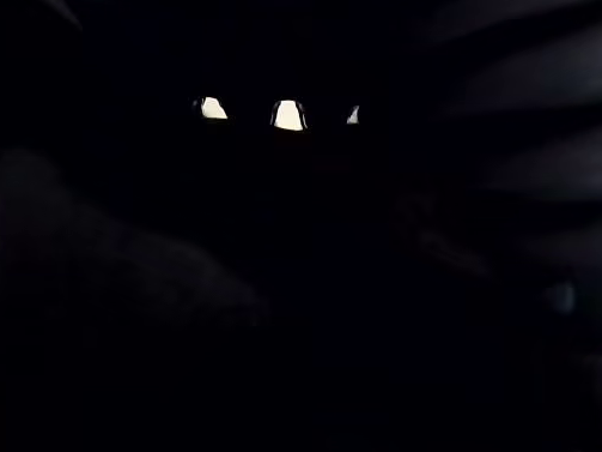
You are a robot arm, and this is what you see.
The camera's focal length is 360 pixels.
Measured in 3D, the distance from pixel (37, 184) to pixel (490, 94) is 0.13 metres.
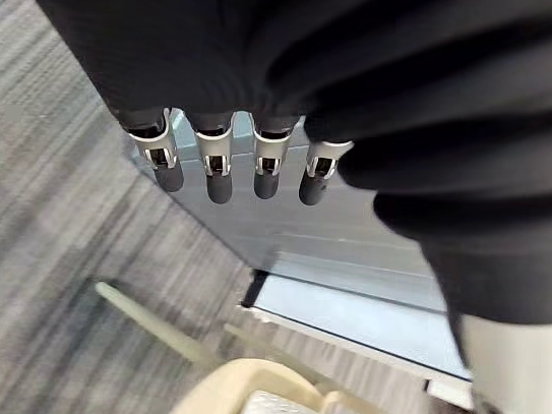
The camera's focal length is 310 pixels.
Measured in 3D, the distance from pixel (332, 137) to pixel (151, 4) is 0.04 metres.
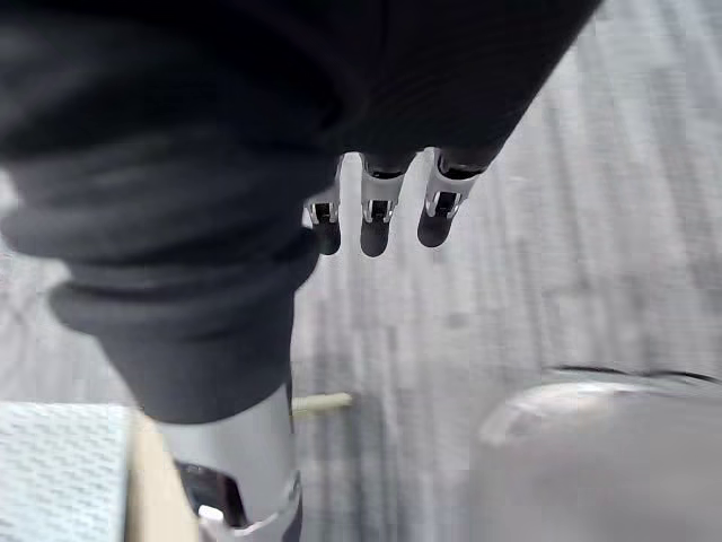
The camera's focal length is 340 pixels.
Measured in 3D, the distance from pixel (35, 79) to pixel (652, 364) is 0.61 metres.
